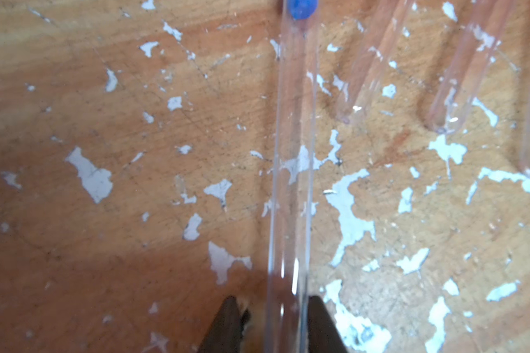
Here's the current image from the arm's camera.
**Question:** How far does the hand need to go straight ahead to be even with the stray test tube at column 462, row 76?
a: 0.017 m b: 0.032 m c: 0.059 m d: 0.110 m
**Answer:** c: 0.059 m

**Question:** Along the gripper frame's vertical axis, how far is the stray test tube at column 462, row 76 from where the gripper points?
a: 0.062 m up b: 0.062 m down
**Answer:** a: 0.062 m up

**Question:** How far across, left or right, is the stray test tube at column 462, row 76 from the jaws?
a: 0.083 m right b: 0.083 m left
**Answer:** a: 0.083 m right

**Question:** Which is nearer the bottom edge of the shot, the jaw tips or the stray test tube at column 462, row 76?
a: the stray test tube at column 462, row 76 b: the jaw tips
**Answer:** b: the jaw tips

